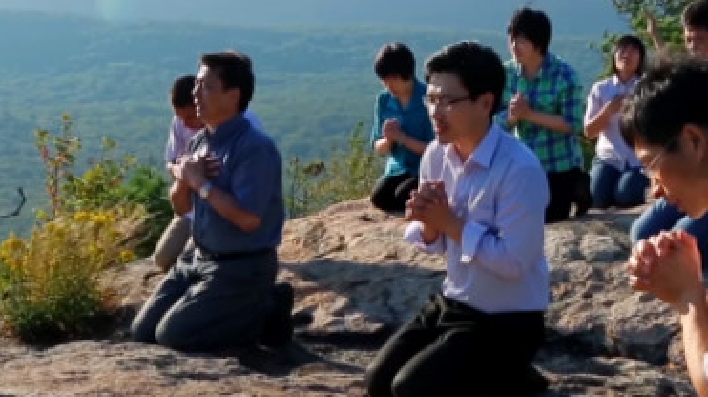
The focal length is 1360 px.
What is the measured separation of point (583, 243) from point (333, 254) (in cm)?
148

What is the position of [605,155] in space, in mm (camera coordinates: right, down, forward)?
(1556, -265, 8315)

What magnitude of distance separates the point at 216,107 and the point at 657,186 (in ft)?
11.6

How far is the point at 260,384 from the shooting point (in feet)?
18.1

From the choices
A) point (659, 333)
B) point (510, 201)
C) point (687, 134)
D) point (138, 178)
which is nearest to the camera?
point (687, 134)

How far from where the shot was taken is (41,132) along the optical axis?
37.6ft

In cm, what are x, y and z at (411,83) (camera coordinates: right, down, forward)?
(35, -70, 817)

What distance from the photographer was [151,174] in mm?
11364

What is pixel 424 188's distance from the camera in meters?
4.84

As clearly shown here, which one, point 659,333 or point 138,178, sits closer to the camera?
point 659,333

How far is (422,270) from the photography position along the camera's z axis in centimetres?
712

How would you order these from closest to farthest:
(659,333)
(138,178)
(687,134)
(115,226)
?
(687,134), (659,333), (115,226), (138,178)

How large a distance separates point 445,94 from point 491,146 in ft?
0.83

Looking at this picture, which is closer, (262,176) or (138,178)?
(262,176)

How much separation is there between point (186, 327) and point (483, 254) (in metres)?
1.96

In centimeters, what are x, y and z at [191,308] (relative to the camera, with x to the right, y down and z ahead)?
(-74, 50, 628)

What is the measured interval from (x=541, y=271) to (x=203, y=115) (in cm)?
204

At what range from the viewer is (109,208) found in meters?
10.1

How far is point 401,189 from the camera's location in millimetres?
8270

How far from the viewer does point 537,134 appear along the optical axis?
308 inches

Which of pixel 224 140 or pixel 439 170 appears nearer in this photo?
pixel 439 170

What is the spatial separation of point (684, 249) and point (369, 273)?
4342 mm

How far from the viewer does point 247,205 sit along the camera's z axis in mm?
6243
